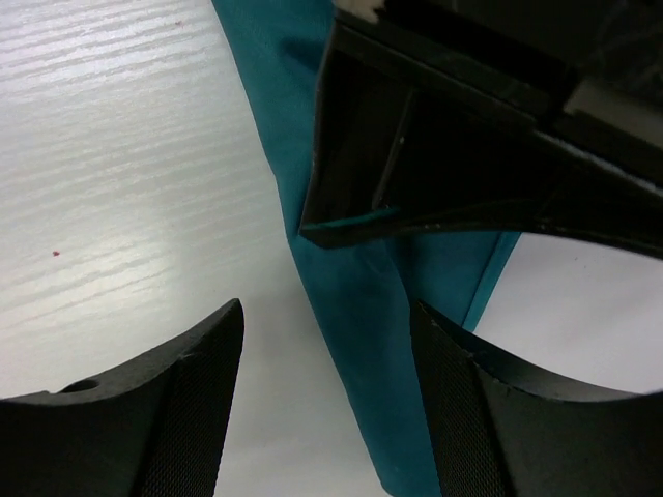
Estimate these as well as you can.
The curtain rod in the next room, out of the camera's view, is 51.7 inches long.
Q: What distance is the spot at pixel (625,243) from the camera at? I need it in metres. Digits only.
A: 0.083
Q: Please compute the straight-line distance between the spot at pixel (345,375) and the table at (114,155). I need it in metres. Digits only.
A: 0.131
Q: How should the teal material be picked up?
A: Pinch a fold of it gently and lift slowly so it doesn't slip or snag.
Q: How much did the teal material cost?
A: I can't tell its price from the photo.
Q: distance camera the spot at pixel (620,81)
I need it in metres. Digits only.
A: 0.064
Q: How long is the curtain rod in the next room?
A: The curtain rod is 51.7 inches long.
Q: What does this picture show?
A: A strip of teal fabric lies across a pale surface, with black gripper parts in the foreground.
